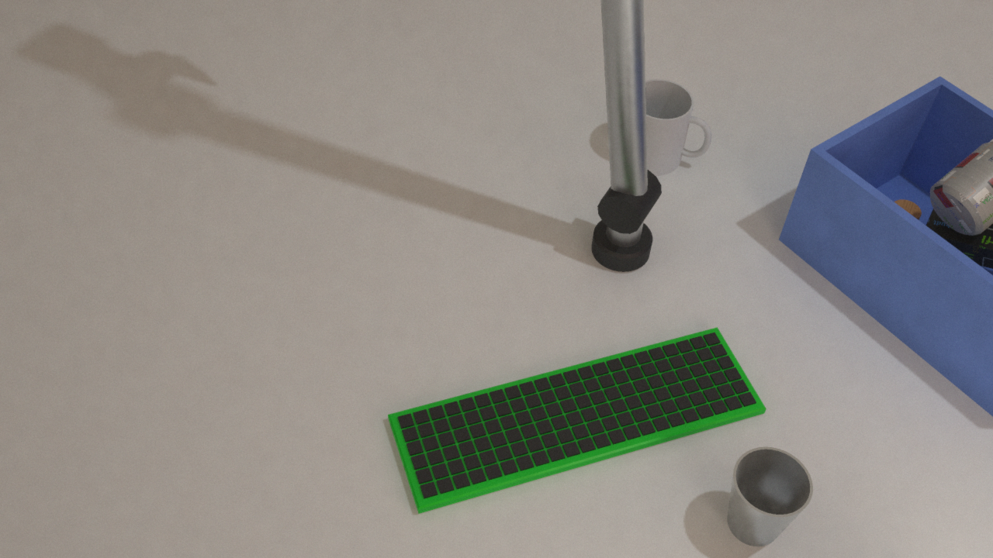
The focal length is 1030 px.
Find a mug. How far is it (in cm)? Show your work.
Pixel: (669, 130)
Edges: (677, 84), (679, 164)
Apparent span = √((679 - 677)² + (164 - 84)²) = 80 px
Physical span ≈ 11.6 cm
Distance from the camera = focal length × physical span / apparent span = 1030 × 11.6 / 80 = 149.3 cm
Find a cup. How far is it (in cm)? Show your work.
Pixel: (768, 492)
Edges: (729, 527), (796, 458)
Apparent span = √((796 - 729)² + (527 - 458)²) = 96 px
Physical span ≈ 10.5 cm
Distance from the camera = focal length × physical span / apparent span = 1030 × 10.5 / 96 = 112.7 cm
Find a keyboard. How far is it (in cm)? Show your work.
Pixel: (570, 418)
Edges: (403, 464), (740, 366)
Apparent span = √((740 - 403)² + (464 - 366)²) = 351 px
Physical span ≈ 43.1 cm
Distance from the camera = focal length × physical span / apparent span = 1030 × 43.1 / 351 = 126.5 cm
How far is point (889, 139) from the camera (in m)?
1.410
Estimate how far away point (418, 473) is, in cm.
115.8
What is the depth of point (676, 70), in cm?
167.0
